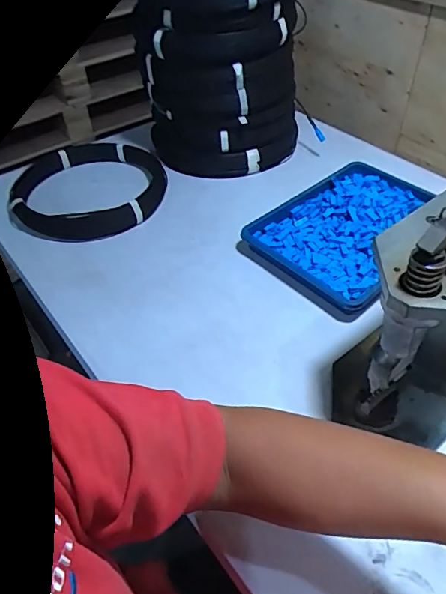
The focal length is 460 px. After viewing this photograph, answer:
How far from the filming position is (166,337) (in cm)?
65.3

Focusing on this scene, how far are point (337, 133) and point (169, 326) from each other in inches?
25.16

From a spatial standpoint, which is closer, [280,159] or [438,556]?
[438,556]

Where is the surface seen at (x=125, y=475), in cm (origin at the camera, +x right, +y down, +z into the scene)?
(-6.3, 11.5, 29.7)

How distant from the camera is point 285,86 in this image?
0.82 meters

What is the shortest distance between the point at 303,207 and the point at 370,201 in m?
0.12

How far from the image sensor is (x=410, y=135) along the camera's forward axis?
1027 millimetres

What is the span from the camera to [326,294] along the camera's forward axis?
2.235 ft

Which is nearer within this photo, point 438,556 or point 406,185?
point 438,556

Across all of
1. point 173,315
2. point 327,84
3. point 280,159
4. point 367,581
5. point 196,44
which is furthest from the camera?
point 327,84

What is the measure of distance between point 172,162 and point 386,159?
0.43 meters

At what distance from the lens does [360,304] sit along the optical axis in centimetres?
66.3

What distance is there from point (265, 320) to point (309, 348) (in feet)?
0.25

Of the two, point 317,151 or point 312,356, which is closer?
point 312,356

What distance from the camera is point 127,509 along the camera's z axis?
29.9 cm

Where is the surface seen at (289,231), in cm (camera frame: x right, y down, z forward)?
(11.2, -10.9, 77.1)

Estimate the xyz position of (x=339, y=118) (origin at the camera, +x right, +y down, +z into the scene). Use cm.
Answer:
(27.7, -42.3, 109.5)

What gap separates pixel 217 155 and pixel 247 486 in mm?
677

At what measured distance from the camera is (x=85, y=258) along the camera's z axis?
764 millimetres

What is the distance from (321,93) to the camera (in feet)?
3.62

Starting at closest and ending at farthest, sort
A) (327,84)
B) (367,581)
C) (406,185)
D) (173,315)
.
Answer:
(367,581)
(173,315)
(406,185)
(327,84)

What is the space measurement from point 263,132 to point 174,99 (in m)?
0.18

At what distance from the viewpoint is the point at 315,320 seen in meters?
0.65
